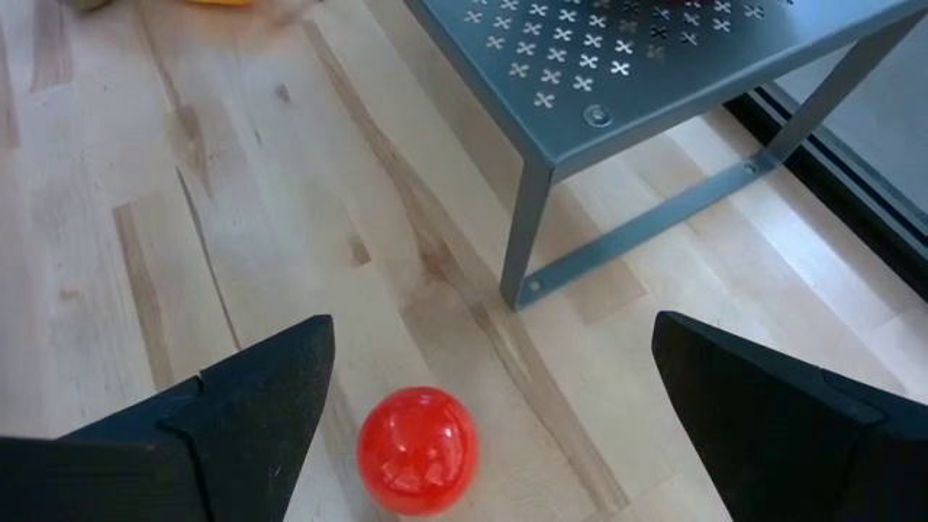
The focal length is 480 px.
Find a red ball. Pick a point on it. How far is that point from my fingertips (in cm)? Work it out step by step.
Where the fingertips would meet: at (506, 339), depth ≈ 10.9 cm
Red ball: at (416, 441), depth ≈ 19.7 cm
Forward = object depth − fingertip depth = 19.7 − 10.9 = 8.8 cm
Right of the fingertips ≈ -2.9 cm
Down from the fingertips ≈ 5.8 cm
Straight-line distance = √(forward² + right² + down²) = √(8.8² + (-2.9)² + 5.8²) = 10.9 cm
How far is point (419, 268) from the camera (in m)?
0.278
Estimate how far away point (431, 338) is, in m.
0.259
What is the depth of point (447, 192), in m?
0.303
